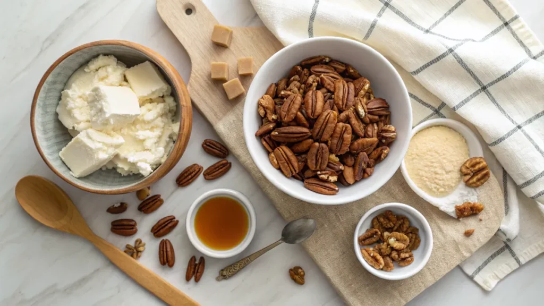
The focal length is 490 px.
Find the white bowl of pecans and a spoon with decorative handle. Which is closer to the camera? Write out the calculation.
White bowl of pecans: pixel (326, 120), depth ≈ 50.1 cm
Spoon with decorative handle: pixel (287, 237), depth ≈ 58.2 cm
Comparison: 50.1 < 58.2
Answer: white bowl of pecans
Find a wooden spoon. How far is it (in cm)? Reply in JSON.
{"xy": [72, 222], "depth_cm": 61.3}
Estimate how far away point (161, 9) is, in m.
0.598
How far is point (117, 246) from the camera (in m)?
0.625
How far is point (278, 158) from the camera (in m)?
0.515
